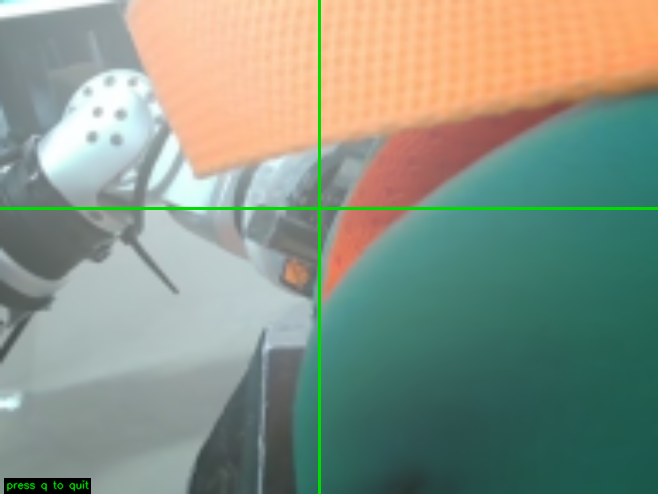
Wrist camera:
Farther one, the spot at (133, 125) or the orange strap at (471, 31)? the spot at (133, 125)
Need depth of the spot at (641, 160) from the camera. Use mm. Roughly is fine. 46 millimetres
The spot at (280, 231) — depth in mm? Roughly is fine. 235 millimetres
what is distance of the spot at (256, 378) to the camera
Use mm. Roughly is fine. 75 millimetres
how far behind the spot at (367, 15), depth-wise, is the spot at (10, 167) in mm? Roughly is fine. 249 millimetres
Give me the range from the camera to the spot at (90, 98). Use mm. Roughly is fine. 297 millimetres
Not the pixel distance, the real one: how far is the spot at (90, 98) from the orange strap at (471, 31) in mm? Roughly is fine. 280 millimetres
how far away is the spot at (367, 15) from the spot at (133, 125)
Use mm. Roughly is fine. 251 millimetres
